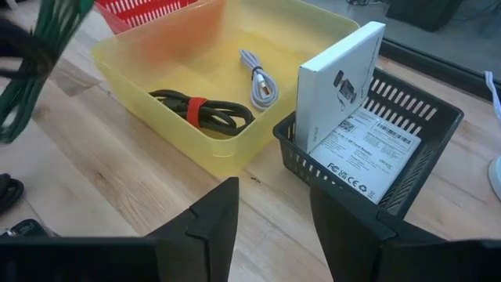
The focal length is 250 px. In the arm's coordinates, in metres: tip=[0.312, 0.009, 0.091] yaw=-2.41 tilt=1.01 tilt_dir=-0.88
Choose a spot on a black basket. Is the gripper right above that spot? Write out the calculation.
Black basket: at (407, 117)
Going straight down, the gripper lands at: (255, 253)
Gap right in the image ≈ 0.163 m
Gap up in the image ≈ 0.133 m
Image right, in the arm's axes = (cos(yaw), sin(yaw)) = (cos(-2.41), sin(-2.41)) = (-0.744, -0.668)
Image up, in the arm's axes = (-sin(yaw), cos(yaw)) = (0.668, -0.744)
Move = gap right × image right + gap up × image up = 0.163 × (-0.744, -0.668) + 0.133 × (0.668, -0.744) = (-0.032, -0.208) m
Goal = tip + move = (0.312, 0.009) + (-0.032, -0.208) = (0.280, -0.199) m
Distance to move = √((-0.032)² + (-0.208)²) = 0.210 m
Lined up (within 0.02 m)? 0.210 ≥ 0.02, so no
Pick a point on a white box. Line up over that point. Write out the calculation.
White box: at (344, 86)
Going straight down, the gripper lands at: (255, 253)
Gap right in the image ≈ 0.075 m
Gap up in the image ≈ 0.125 m
Image right, in the arm's axes = (cos(yaw), sin(yaw)) = (cos(-2.41), sin(-2.41)) = (-0.744, -0.668)
Image up, in the arm's axes = (-sin(yaw), cos(yaw)) = (0.668, -0.744)
Move = gap right × image right + gap up × image up = 0.075 × (-0.744, -0.668) + 0.125 × (0.668, -0.744) = (0.028, -0.143) m
Goal = tip + move = (0.312, 0.009) + (0.028, -0.143) = (0.340, -0.134) m
Distance to move = √(0.028² + (-0.143)²) = 0.146 m
Already lined up (within 0.02 m)? 0.146 ≥ 0.02, so no
